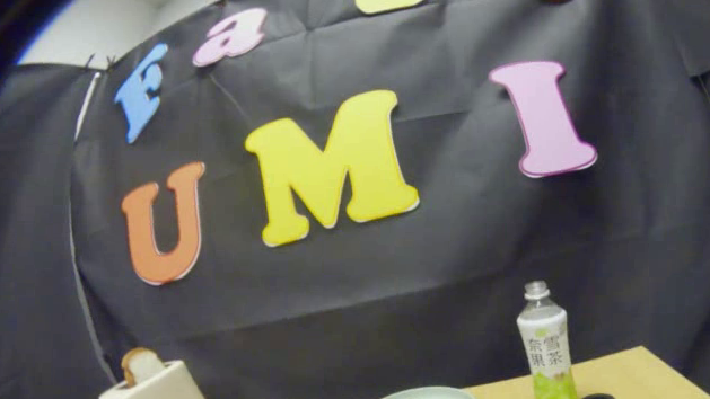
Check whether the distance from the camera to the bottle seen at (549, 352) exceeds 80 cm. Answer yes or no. No
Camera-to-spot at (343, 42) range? 83.5 cm
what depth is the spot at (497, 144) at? 68.3 cm
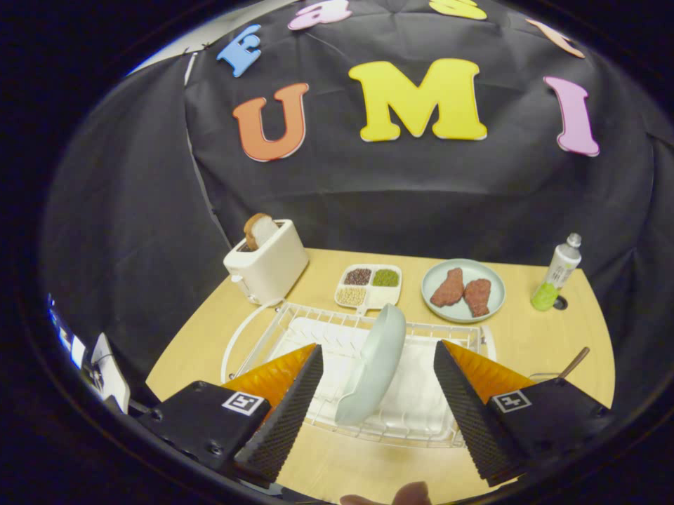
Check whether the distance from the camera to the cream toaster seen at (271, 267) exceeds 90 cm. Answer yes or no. No
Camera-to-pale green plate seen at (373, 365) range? 19.9 cm
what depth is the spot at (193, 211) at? 79.3 cm
